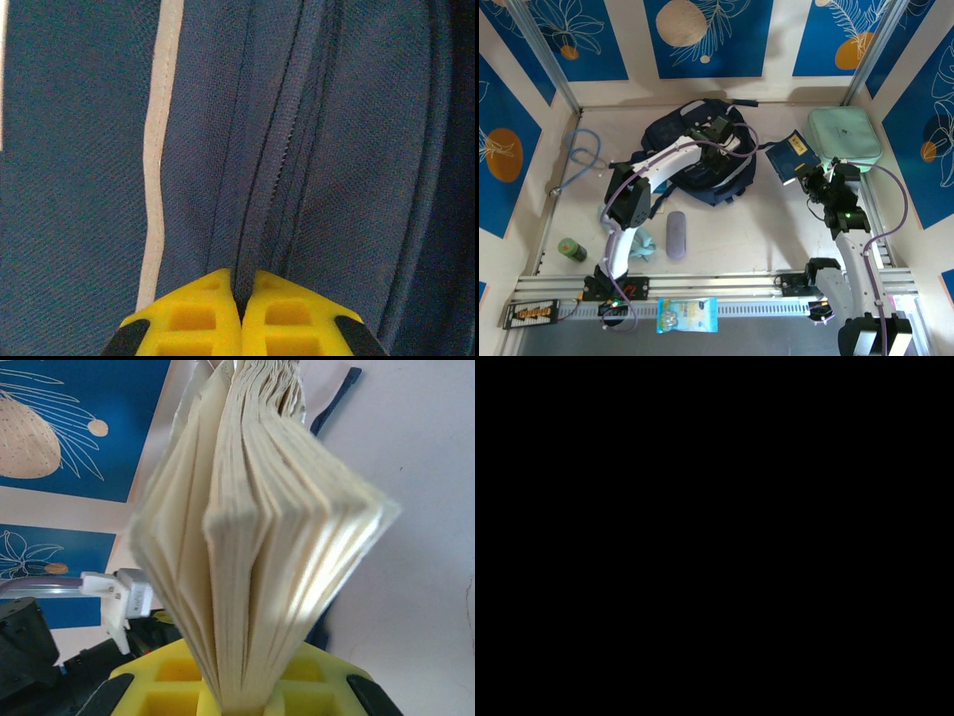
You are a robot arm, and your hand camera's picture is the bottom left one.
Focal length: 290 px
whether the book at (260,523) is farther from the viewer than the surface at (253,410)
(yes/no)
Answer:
no
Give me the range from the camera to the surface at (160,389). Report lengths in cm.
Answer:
51.1 cm
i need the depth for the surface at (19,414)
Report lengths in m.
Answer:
0.485 m
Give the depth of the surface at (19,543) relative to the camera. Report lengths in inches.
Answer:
28.6 in
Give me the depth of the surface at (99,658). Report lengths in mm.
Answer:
280 mm
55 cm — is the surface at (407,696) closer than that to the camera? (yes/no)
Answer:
yes
